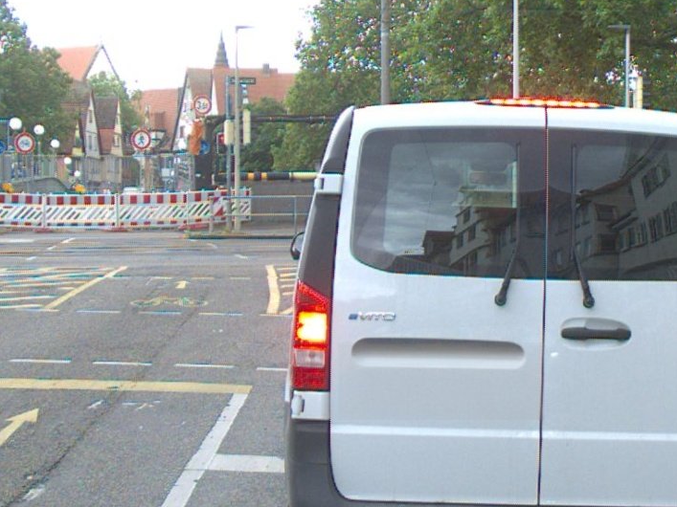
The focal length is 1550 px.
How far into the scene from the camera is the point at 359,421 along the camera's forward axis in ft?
17.9

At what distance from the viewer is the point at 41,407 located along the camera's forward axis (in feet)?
35.9

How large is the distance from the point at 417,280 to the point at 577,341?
0.60 meters

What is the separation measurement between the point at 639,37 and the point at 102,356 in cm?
3799

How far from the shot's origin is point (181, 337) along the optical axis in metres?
15.7

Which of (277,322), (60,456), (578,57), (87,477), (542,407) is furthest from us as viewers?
(578,57)

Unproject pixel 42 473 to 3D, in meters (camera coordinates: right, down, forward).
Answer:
(-1.61, 1.14, 8.63)

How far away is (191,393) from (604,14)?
30.8 meters

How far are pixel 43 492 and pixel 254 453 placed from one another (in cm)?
154

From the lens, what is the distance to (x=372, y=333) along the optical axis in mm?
5453

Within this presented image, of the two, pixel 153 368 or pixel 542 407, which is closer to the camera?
pixel 542 407

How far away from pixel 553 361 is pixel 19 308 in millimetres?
13959

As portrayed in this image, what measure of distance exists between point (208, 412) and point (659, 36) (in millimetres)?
39592

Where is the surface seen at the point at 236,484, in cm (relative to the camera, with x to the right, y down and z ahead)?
(-54, 117, 833)

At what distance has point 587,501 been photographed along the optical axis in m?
5.43

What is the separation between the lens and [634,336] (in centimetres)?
530

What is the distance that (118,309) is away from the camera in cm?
1860

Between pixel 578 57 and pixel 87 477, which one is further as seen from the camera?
pixel 578 57

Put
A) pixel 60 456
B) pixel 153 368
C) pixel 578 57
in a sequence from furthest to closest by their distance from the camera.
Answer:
1. pixel 578 57
2. pixel 153 368
3. pixel 60 456

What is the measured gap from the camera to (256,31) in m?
40.4

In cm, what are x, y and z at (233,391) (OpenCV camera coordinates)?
(-80, 101, 1192)

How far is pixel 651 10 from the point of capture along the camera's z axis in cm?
4244

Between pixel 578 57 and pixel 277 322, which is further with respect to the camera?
pixel 578 57
